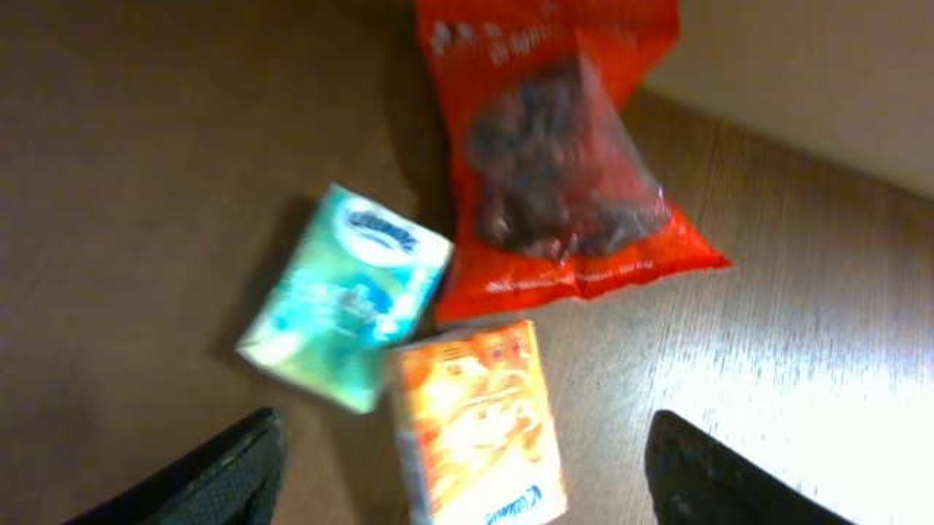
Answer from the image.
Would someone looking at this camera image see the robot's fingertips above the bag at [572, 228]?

no

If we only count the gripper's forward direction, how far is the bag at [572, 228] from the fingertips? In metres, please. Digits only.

0.095

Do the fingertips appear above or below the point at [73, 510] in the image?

above

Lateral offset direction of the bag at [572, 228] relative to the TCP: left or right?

right

